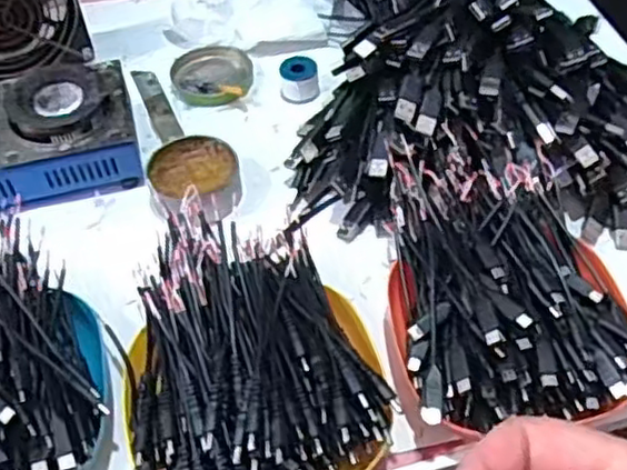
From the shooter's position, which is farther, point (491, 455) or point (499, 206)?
point (499, 206)

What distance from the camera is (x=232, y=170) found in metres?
0.543

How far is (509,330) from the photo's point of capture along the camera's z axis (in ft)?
1.277

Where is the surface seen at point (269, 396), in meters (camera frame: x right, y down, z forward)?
(-0.022, 0.081, 0.383)

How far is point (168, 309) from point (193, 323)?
0.053 ft

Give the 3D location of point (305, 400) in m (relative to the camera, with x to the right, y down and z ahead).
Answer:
(-0.004, 0.084, 0.385)

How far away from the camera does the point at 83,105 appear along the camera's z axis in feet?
1.768

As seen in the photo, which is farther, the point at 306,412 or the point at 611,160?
the point at 611,160

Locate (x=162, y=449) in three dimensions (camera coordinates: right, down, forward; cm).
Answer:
(-7.4, 10.6, 37.9)

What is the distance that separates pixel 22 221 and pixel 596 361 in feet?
1.150

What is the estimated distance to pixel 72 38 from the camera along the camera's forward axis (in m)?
0.644

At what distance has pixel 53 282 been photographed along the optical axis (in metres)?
0.470

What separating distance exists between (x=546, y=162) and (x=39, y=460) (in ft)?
1.123

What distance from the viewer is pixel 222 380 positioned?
39.1cm

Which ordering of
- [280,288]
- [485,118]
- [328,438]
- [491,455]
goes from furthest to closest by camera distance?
[485,118]
[280,288]
[328,438]
[491,455]

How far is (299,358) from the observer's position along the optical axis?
0.407 m

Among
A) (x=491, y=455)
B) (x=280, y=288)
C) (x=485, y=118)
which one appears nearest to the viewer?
(x=491, y=455)

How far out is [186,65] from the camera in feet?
2.117

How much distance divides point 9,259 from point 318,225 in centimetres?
19.8

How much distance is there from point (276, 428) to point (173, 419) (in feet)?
0.183

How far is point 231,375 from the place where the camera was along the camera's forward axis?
394mm

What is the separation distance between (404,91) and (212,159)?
5.82 inches
